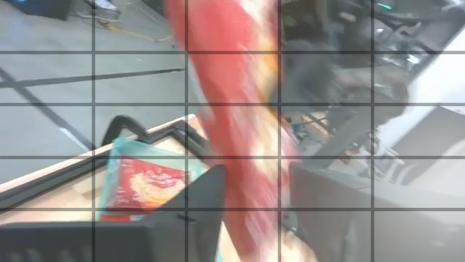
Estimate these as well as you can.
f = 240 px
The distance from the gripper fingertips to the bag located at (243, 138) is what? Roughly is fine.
2 centimetres
